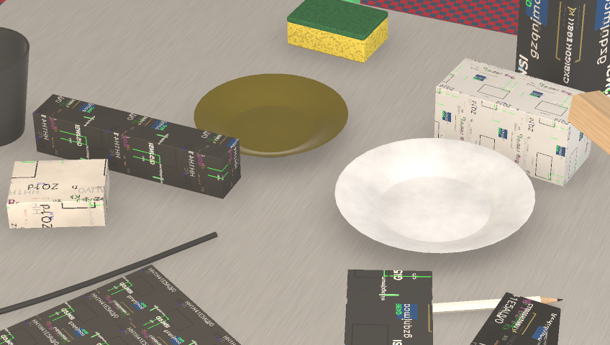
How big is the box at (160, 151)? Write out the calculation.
True span ≈ 20.6 cm
Endpoints: (33, 119), (240, 171)
Span in the image = √((240 - 33)² + (171 - 119)²) = 213 px
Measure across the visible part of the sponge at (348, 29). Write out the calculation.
True span ≈ 10.4 cm
Endpoints: (289, 15), (385, 39)
Span in the image = √((385 - 289)² + (39 - 15)²) = 99 px
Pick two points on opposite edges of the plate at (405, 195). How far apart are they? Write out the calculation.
True span ≈ 18.0 cm
Endpoints: (335, 195), (534, 195)
Span in the image = 534 - 335 = 199 px
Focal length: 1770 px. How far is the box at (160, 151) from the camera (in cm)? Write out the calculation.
Depth = focal length × true span / span in the image = 1770 × 20.6 / 213 = 171.2 cm
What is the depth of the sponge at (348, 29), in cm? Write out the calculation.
Depth = focal length × true span / span in the image = 1770 × 10.4 / 99 = 185.9 cm
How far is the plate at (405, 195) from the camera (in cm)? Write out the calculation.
Depth = focal length × true span / span in the image = 1770 × 18.0 / 199 = 160.1 cm
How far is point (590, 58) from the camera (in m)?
1.69
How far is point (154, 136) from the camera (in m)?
1.64
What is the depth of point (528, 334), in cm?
134.6
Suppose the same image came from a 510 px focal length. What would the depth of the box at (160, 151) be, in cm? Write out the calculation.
Depth = focal length × true span / span in the image = 510 × 20.6 / 213 = 49.3 cm
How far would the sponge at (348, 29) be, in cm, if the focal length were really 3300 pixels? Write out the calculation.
Depth = focal length × true span / span in the image = 3300 × 10.4 / 99 = 346.7 cm
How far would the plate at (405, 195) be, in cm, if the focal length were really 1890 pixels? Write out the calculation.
Depth = focal length × true span / span in the image = 1890 × 18.0 / 199 = 171.0 cm
